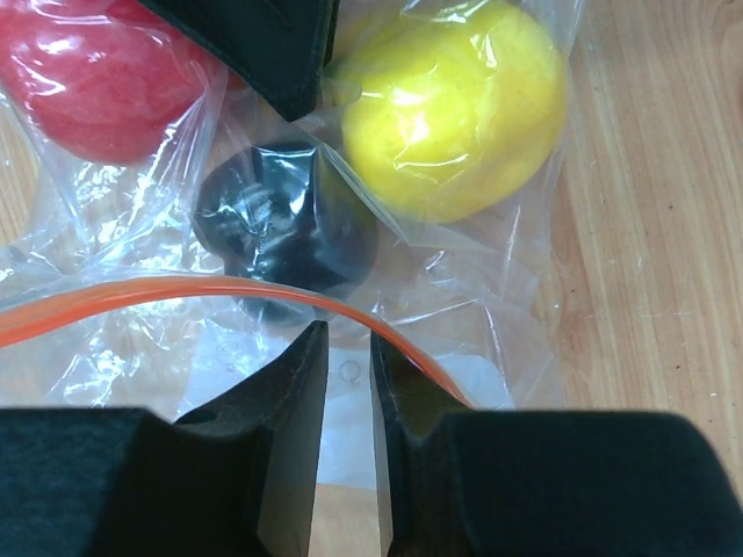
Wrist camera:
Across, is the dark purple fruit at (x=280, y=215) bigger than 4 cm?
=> Yes
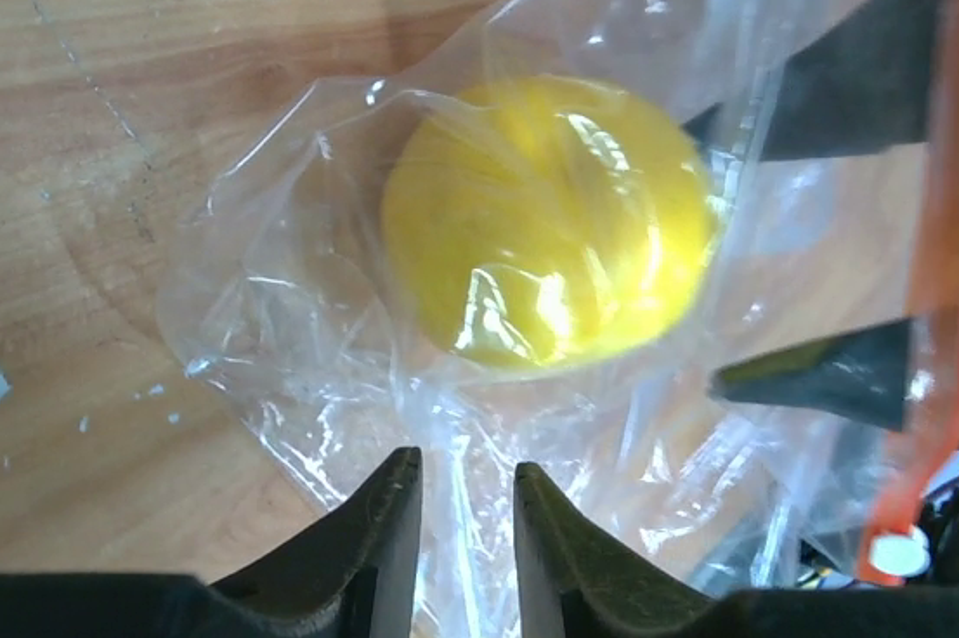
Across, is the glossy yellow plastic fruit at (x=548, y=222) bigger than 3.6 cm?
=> Yes
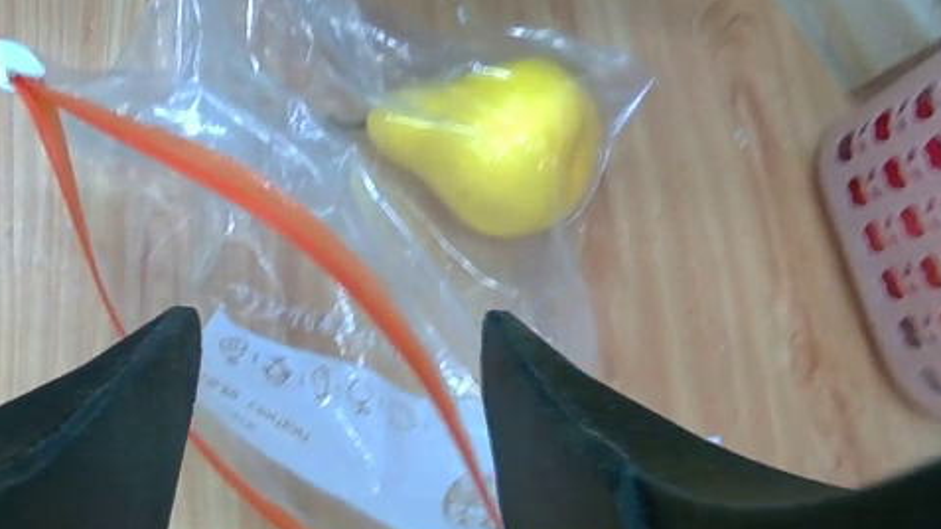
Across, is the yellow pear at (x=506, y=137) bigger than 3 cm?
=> Yes
